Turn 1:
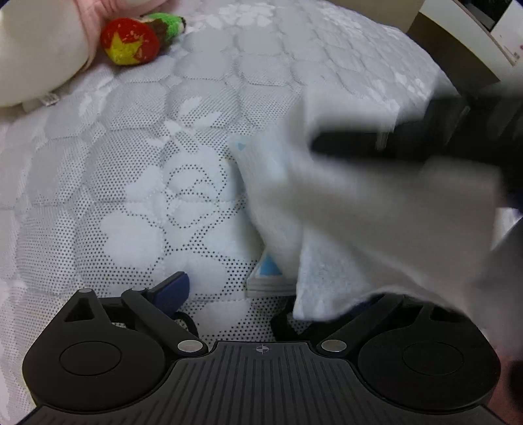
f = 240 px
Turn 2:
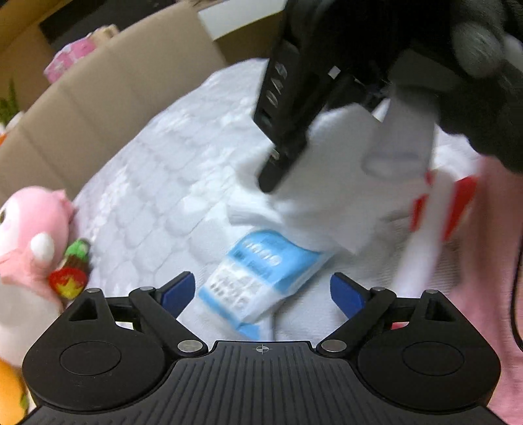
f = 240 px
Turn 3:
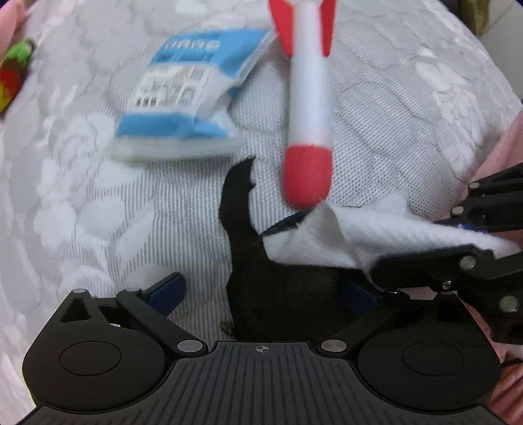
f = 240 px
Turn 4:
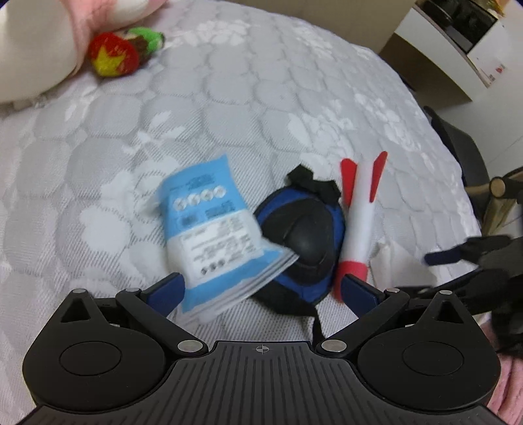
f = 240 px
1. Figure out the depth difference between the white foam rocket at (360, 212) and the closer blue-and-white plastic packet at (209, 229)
78 mm
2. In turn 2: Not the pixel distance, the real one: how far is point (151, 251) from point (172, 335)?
281 mm
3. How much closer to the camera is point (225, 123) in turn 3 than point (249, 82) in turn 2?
431 mm
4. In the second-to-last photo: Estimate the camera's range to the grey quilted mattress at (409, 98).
171 mm
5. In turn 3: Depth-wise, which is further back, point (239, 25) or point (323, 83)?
point (239, 25)
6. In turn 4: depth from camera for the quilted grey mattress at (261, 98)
308 mm
